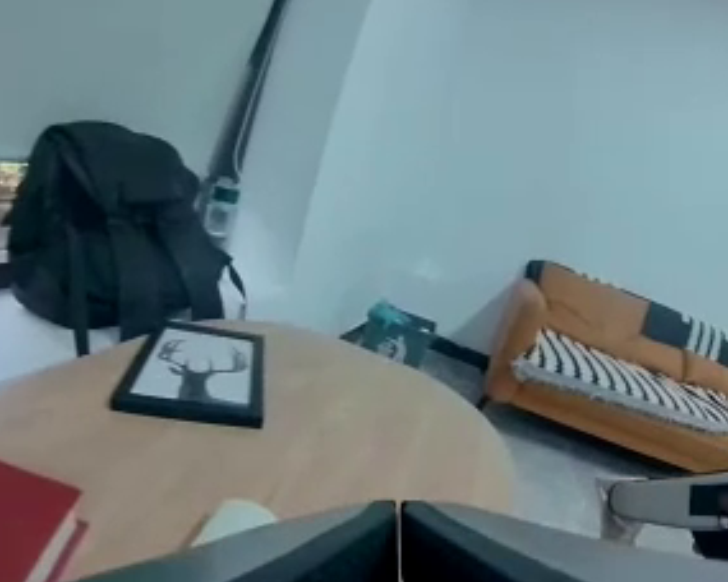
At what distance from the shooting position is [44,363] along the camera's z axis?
1.475 ft

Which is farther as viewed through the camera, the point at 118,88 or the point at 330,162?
the point at 330,162

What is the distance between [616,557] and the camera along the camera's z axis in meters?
0.055

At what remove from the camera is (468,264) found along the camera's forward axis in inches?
73.45

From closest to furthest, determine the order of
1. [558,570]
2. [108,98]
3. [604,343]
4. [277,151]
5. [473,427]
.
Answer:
[558,570]
[473,427]
[108,98]
[277,151]
[604,343]

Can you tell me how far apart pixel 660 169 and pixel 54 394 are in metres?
2.167

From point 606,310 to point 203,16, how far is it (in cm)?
174.3

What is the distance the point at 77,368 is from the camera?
368mm

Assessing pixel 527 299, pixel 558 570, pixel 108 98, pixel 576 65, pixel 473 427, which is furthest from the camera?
pixel 576 65

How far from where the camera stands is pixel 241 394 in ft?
1.327

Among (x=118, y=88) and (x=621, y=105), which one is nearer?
(x=118, y=88)

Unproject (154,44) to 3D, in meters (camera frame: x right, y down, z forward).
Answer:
(-0.432, -0.507, 0.680)

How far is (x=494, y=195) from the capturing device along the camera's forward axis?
70.02 inches

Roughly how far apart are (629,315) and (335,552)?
185.2 centimetres

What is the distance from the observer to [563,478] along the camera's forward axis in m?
1.117

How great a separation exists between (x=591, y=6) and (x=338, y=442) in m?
2.224

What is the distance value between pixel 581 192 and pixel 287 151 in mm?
1384

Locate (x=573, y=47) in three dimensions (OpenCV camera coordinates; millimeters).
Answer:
(980, -1198, 1548)

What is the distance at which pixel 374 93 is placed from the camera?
109.1 cm

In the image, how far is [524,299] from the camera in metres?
1.228

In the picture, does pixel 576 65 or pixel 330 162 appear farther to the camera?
pixel 576 65

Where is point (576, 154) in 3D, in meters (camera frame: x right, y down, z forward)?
(0.986, -0.662, 1.623)

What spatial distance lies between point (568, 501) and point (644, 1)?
2.275 meters
